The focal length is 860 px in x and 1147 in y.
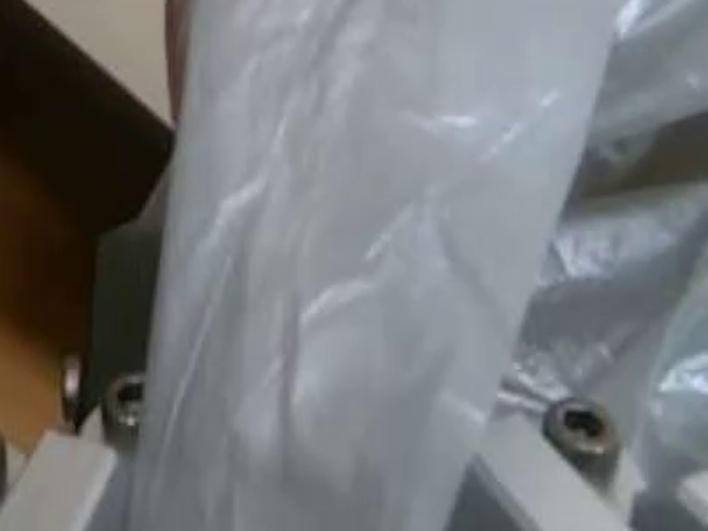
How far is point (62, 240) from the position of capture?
0.582 metres

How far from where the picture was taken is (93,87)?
682 mm

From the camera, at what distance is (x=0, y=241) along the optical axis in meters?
0.538

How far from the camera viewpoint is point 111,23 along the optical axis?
1.054ft

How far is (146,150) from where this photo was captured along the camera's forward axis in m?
0.692

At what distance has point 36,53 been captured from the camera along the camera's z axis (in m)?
0.647
